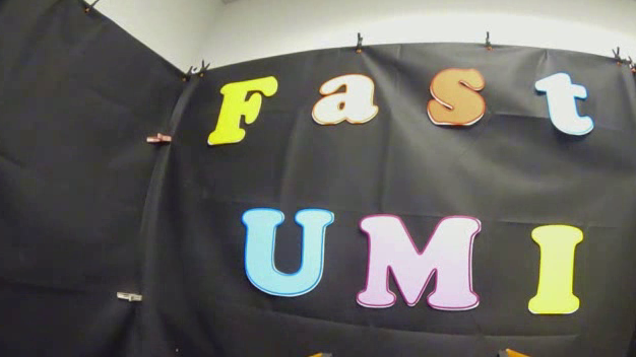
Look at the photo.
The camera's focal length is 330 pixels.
### How far from the surface at (593, 77) is the surface at (501, 125)?
47.5 cm.

### Which object has the greater depth, the surface at (273, 73) or the surface at (435, 336)?
The surface at (273, 73).

### Which is further off, the surface at (220, 50) or the surface at (499, 122)?
The surface at (220, 50).

### what depth is the surface at (501, 125) at
95.5 cm.

### Which is nearer to us in this shot, the surface at (593, 77) or the surface at (254, 44)?
The surface at (593, 77).

